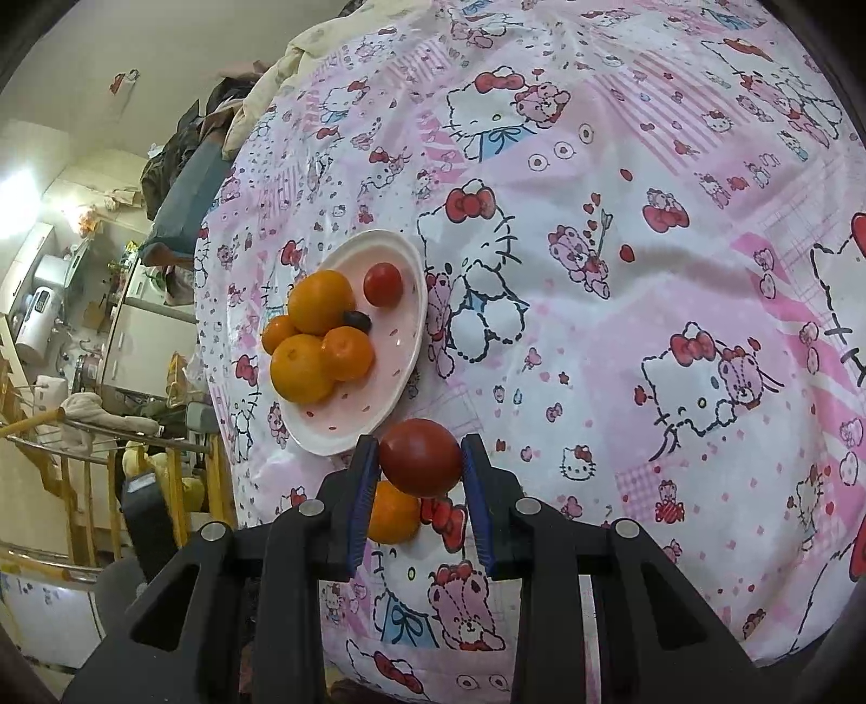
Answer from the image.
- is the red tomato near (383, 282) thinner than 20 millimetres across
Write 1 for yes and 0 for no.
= 0
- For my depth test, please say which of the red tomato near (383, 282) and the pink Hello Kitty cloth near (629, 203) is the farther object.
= red tomato
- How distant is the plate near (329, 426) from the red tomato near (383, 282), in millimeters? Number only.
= 129
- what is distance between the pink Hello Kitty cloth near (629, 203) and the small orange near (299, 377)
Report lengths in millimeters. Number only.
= 273
